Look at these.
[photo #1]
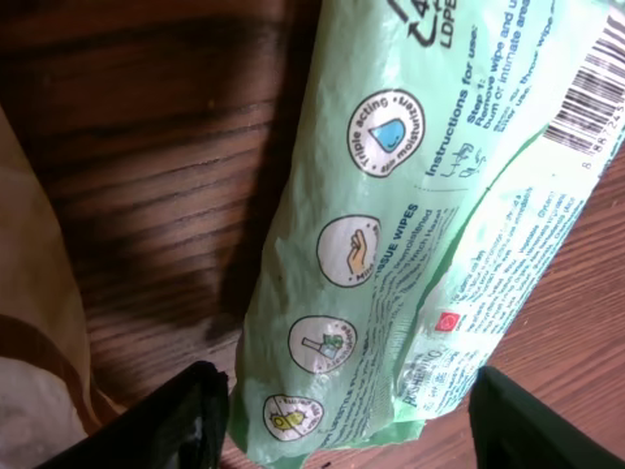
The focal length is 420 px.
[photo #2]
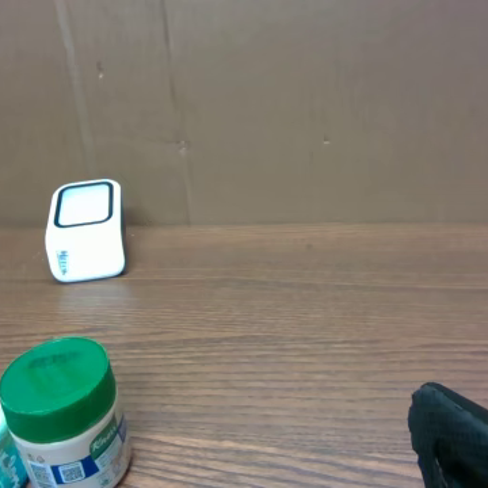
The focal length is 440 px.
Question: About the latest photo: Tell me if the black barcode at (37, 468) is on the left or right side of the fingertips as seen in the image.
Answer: left

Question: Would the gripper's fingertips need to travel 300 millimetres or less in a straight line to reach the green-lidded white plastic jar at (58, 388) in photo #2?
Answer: yes

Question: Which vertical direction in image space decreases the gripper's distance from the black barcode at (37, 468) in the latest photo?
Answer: down

